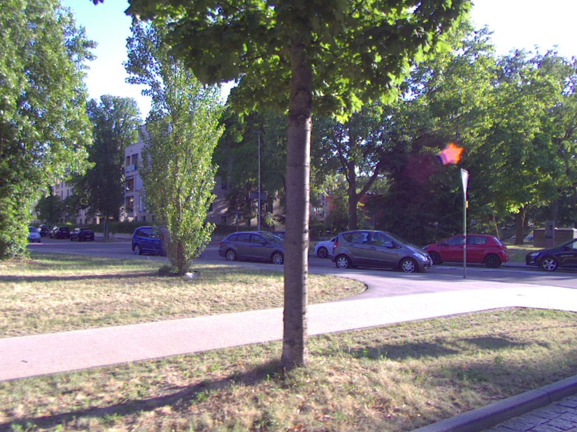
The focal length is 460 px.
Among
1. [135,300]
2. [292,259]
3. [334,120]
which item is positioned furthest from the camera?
[135,300]

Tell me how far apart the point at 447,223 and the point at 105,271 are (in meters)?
22.7

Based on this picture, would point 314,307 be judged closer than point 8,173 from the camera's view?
Yes

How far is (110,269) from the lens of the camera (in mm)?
12711

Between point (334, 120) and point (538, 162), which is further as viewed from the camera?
point (538, 162)

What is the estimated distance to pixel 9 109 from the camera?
1277 centimetres

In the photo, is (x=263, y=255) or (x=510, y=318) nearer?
(x=510, y=318)

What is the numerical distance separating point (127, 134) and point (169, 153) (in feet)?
201

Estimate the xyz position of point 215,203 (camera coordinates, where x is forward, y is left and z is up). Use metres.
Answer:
(59.02, 9.60, 1.52)

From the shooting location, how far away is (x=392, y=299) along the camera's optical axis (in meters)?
9.68

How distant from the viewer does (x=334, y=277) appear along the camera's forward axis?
41.6 feet

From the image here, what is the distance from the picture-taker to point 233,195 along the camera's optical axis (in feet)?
188

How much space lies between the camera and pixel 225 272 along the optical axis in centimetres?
1262

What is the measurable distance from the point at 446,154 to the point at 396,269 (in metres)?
13.9

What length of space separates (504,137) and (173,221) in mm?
31010

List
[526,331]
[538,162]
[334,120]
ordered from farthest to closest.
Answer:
[538,162] > [526,331] > [334,120]

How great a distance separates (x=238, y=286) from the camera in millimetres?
10243

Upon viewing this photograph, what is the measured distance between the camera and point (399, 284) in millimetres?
12025

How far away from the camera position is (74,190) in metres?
71.7

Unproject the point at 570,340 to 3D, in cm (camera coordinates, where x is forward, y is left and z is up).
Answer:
(715, -403, -173)

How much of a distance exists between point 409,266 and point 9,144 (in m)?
14.6

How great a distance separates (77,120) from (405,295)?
11.4 meters

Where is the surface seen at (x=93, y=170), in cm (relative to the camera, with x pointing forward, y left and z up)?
(4821, 2140, 481)
